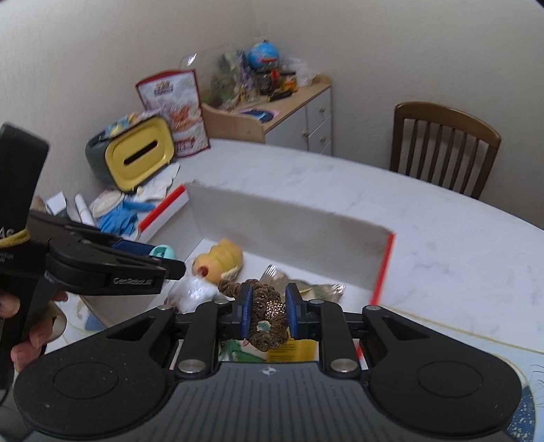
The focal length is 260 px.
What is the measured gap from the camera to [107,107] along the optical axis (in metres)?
0.554

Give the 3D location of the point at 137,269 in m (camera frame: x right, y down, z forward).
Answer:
(-0.087, 0.031, 0.151)

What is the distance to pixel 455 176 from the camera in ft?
2.856

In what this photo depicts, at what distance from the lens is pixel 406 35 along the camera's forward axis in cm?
71.5

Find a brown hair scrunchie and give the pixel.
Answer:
(266,316)

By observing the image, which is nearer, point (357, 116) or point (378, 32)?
point (378, 32)

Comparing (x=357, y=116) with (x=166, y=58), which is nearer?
(x=166, y=58)

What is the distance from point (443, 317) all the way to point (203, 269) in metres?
0.311

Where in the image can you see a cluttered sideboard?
[291, 111]

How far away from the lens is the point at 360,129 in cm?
109.6

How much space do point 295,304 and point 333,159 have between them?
0.496 m

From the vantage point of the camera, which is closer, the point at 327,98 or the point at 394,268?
the point at 394,268

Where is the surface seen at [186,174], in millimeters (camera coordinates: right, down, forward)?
(-199, -110, 580)

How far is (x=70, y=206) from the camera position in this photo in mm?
520

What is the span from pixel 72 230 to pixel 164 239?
0.548ft

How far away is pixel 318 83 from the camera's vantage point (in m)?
0.999

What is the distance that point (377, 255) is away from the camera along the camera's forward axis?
26.8 centimetres

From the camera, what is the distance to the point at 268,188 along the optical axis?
0.500 metres

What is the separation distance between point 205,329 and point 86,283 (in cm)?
9.4
